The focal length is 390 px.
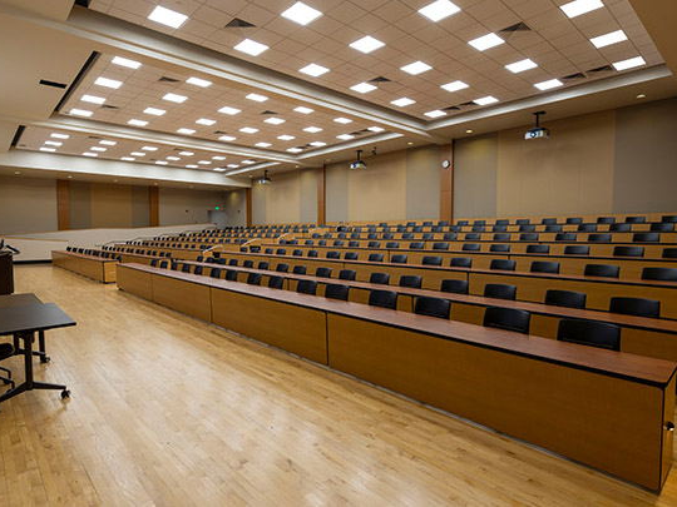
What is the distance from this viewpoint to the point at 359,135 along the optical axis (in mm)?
12875

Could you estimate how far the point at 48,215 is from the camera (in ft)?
56.4

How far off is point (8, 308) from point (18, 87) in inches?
242

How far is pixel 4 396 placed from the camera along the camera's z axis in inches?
116

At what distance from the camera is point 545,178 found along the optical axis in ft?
37.1

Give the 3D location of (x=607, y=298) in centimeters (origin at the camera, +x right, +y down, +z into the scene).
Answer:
(287, 48, 437)

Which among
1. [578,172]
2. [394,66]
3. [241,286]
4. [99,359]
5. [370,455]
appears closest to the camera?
[370,455]

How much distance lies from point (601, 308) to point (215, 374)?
4.15 m

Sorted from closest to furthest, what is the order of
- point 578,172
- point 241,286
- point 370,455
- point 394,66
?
point 370,455 → point 241,286 → point 394,66 → point 578,172

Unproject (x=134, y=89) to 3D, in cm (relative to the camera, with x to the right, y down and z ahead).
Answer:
(-438, -352, 809)

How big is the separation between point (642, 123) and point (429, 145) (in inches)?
227

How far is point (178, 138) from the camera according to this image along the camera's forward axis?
12630mm

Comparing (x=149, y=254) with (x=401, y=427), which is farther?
(x=149, y=254)

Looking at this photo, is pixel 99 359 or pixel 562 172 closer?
pixel 99 359

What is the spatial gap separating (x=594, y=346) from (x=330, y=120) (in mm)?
9292

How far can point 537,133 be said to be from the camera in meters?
9.30

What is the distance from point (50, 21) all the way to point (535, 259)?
7798 millimetres

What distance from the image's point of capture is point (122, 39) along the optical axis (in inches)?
223

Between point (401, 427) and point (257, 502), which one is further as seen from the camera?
point (401, 427)

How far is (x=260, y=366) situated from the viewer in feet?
13.0

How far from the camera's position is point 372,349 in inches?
135

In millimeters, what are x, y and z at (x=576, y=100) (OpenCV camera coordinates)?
(5379, -3485, 9218)

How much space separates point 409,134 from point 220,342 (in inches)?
350
